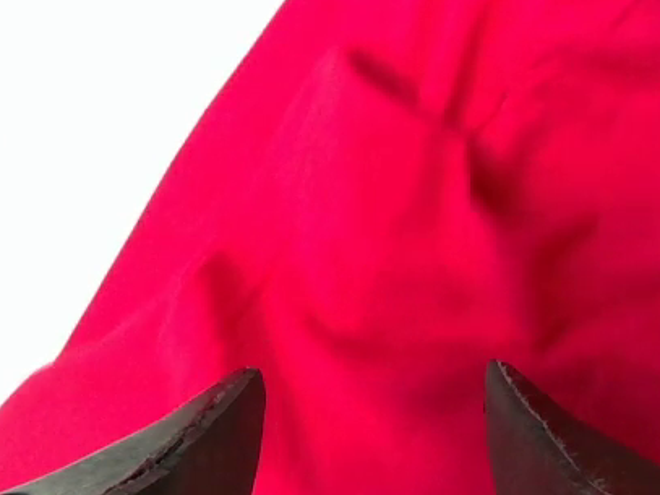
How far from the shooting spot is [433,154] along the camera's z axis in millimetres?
192

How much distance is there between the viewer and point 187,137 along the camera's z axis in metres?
0.261

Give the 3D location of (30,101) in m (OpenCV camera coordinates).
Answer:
(-0.154, -0.075, 0.353)

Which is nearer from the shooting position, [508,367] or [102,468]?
[102,468]

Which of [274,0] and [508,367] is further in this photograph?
[274,0]

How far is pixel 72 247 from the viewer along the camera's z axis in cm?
32.5

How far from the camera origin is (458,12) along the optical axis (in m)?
0.194

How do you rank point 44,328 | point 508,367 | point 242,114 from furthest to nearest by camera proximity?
1. point 44,328
2. point 242,114
3. point 508,367

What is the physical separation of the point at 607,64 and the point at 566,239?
0.158 feet

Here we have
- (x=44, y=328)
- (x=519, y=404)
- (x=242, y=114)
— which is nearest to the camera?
(x=519, y=404)

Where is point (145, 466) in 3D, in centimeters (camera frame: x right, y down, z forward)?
(-2.5, 3.0, 8.8)

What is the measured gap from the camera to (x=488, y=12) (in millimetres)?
189

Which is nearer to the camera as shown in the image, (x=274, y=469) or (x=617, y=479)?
(x=617, y=479)

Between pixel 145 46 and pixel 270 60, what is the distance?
0.280 feet

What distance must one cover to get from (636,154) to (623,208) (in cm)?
1.4

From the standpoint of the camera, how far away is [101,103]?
0.316 m

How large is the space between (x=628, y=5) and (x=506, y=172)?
5.3 centimetres

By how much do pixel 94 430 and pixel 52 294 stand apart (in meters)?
0.090

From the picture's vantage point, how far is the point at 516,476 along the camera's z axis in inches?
4.21

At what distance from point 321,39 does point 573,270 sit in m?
0.118

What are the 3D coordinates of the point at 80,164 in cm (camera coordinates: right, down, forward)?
(-11.9, -3.9, 32.4)

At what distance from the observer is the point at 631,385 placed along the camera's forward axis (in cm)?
15.9

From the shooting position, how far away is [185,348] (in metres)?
0.238
